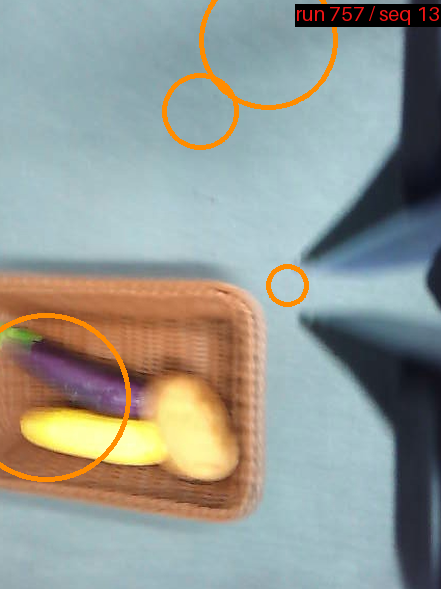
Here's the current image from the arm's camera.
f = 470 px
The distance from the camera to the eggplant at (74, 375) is 43.7 centimeters.
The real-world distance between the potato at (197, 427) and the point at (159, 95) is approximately 32.4 centimeters.
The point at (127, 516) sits 48.0 centimeters from the camera.
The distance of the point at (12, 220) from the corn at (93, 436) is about 25.9 centimeters.
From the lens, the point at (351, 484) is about 41.8 centimeters away.
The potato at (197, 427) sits 38.7 centimeters from the camera.
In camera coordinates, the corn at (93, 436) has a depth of 43.0 centimeters.
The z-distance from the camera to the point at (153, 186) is 47.3 centimeters.
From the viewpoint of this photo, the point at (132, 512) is 47.8 centimeters away.
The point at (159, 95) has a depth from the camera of 47.0 centimeters.
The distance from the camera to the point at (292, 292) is 43.3 centimeters.
